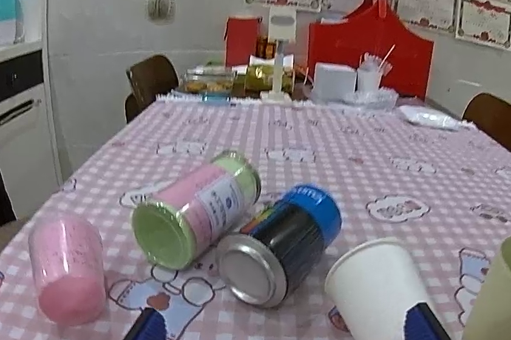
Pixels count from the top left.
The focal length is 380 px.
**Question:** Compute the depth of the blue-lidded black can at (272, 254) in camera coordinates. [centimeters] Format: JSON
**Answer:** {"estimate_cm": 26.5}

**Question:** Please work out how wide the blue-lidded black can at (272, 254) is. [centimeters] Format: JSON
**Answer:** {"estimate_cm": 6.1}

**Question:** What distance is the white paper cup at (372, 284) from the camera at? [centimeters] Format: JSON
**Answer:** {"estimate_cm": 24.6}

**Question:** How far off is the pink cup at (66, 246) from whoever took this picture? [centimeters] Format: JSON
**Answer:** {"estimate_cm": 25.2}

